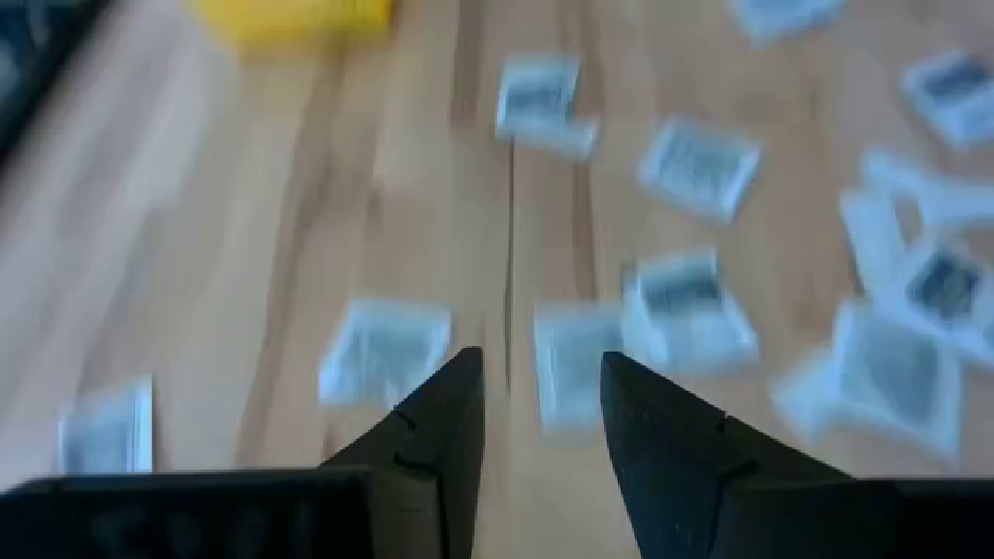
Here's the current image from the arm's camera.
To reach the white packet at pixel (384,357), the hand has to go left.
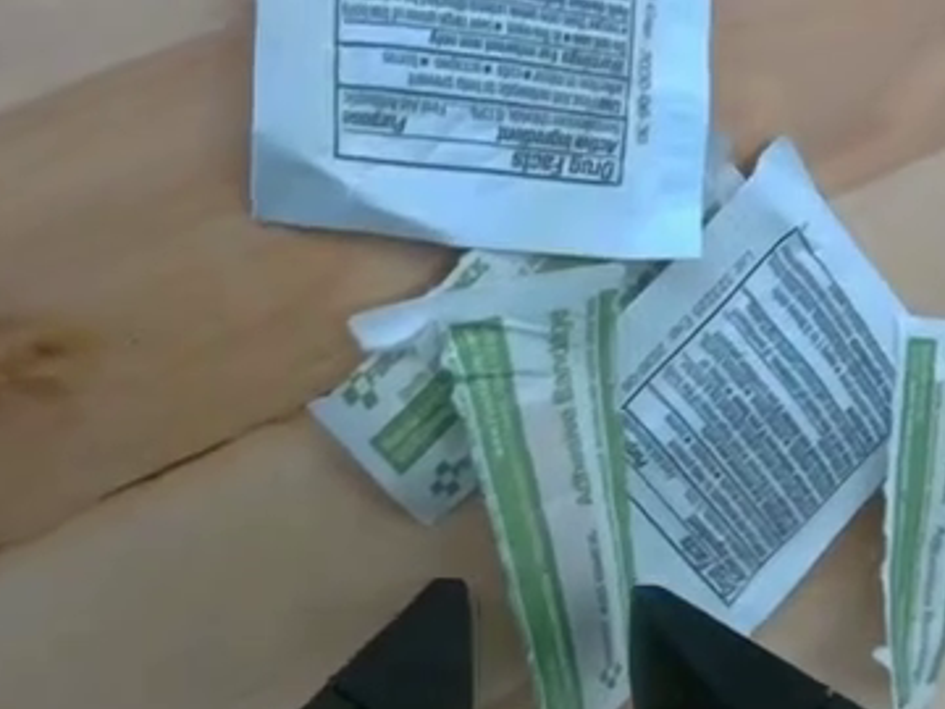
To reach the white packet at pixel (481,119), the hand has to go left.
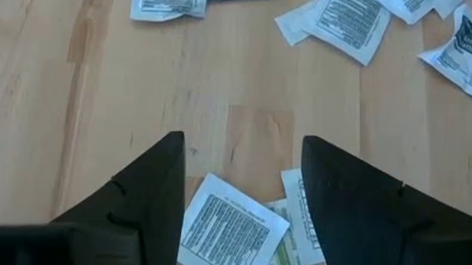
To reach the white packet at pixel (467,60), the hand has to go right.
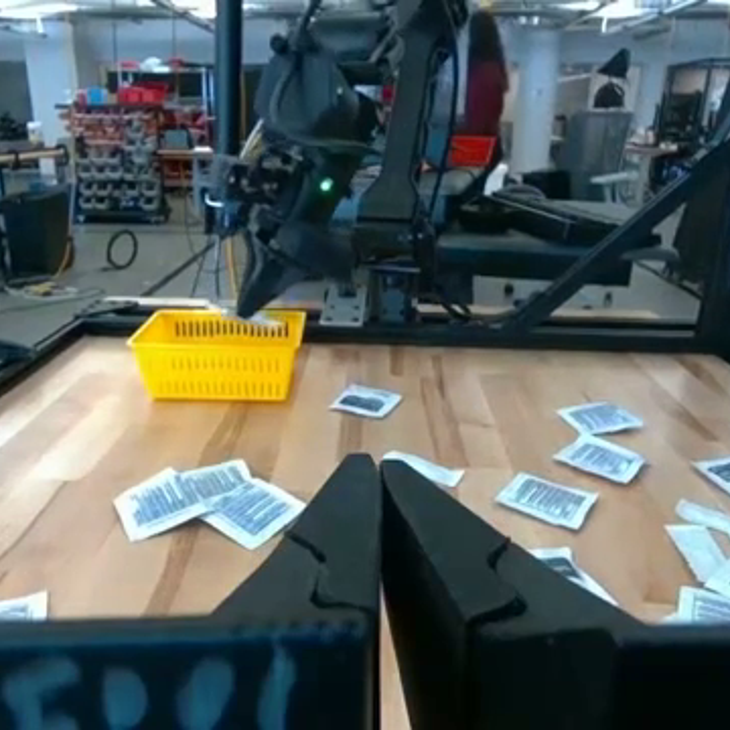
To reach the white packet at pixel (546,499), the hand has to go right.
